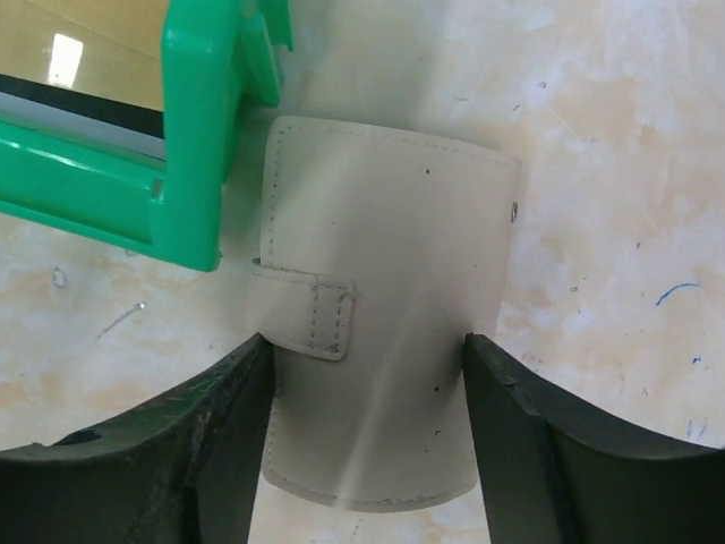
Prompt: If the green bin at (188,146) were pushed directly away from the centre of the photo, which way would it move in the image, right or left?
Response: Left

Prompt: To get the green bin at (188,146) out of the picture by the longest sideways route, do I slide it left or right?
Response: Right

